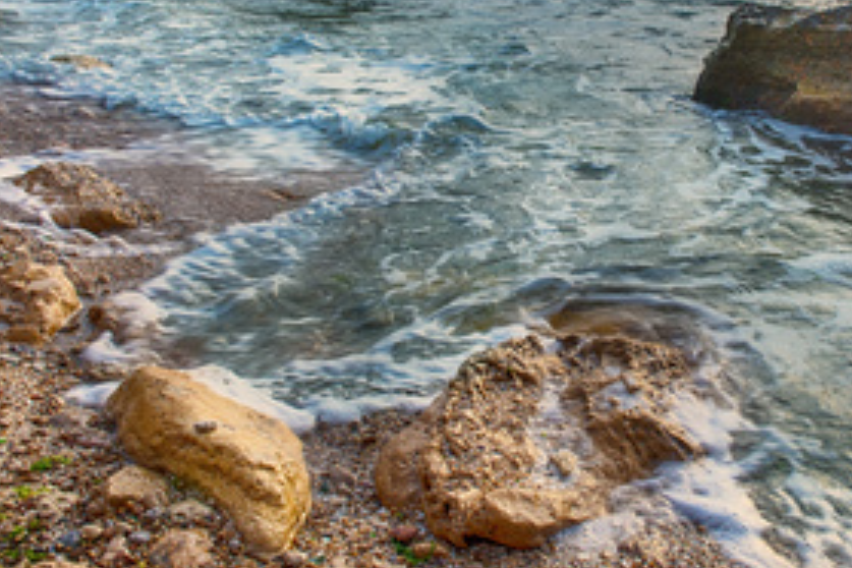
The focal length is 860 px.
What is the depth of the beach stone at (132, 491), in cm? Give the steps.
Edge pixels: (104, 482), (170, 495)
Physical size ≈ 16.5 cm
Size in the image = sqrt((170 - 104)^2 + (495 - 482)^2) = 67 px
Depth = focal length * physical size / size in the image = 860 * 16.5 / 67 = 211.8 cm
